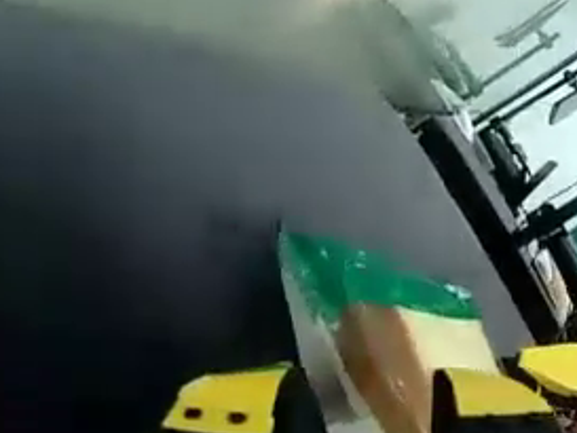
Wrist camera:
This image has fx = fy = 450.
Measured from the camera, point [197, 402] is 4 inches away.
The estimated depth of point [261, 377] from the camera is 4 inches.
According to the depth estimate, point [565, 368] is 7 inches from the camera.
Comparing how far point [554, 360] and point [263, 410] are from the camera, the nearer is point [263, 410].
